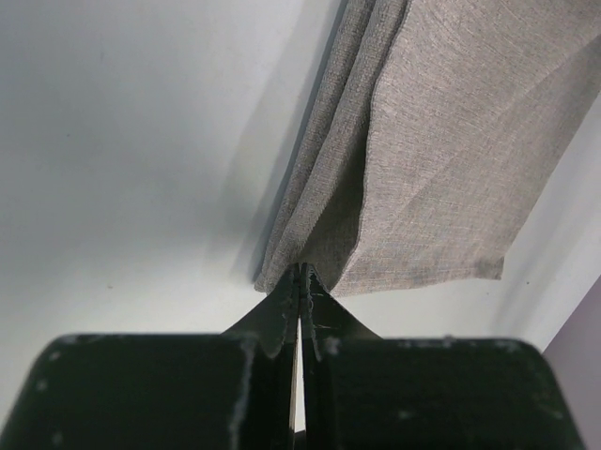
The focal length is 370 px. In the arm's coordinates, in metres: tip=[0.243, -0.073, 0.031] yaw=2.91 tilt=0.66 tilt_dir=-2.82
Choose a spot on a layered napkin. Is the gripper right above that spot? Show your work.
Layered napkin: pixel (451, 141)
Going straight down, the gripper lands at: (282, 251)
Offset right in the image ~ 0.104 m
Offset up in the image ~ 0.030 m
Image right, in the arm's axes = (cos(yaw), sin(yaw)) = (cos(2.91), sin(2.91)) = (-0.973, 0.230)
Image up, in the arm's axes = (-sin(yaw), cos(yaw)) = (-0.230, -0.973)
Move = offset right * image right + offset up * image up = 0.104 * (-0.973, 0.230) + 0.030 * (-0.230, -0.973) = (-0.108, -0.005) m
Goal = tip + move = (0.243, -0.073) + (-0.108, -0.005) = (0.135, -0.078) m
Distance to move = sqrt((-0.108)**2 + (-0.005)**2) = 0.108 m
Lined up (within 0.02 m)? 0.108 >= 0.02, so no
